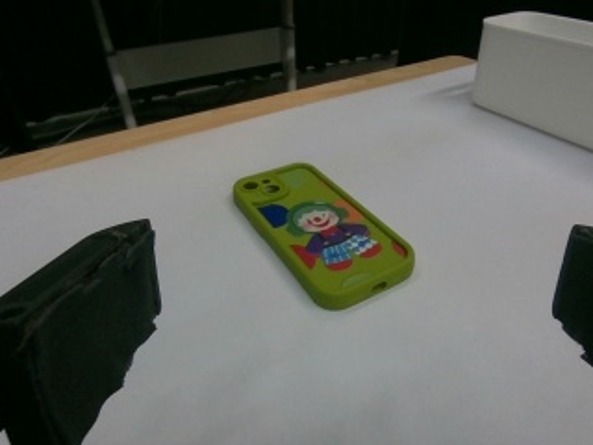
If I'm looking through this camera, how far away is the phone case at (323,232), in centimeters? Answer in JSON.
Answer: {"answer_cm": 28}
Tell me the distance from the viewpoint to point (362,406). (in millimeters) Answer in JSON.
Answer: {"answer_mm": 193}
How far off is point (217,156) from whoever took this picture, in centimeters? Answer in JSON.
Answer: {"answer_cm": 40}
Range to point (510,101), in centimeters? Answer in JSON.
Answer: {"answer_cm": 44}
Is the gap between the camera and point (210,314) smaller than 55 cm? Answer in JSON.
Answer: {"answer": true}
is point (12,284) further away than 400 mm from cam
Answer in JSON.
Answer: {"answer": false}
